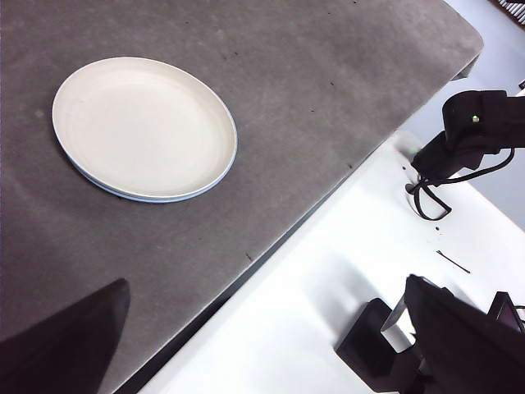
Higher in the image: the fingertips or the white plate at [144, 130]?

The white plate at [144, 130] is higher in the image.

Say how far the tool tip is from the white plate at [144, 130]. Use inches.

15.2 inches, roughly.

